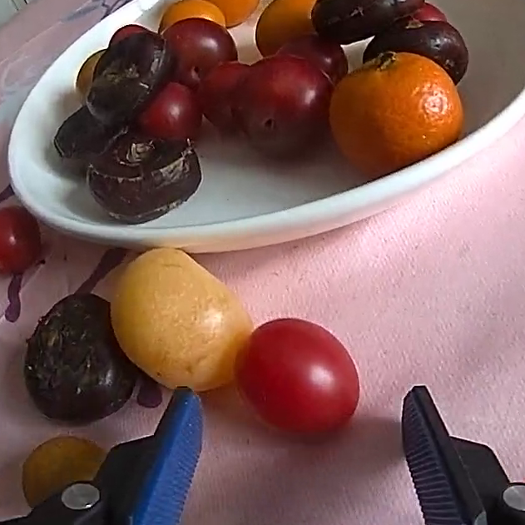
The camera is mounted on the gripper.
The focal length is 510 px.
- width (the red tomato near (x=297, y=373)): 3.3 centimeters
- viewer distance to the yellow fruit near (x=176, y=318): 12.9 centimeters
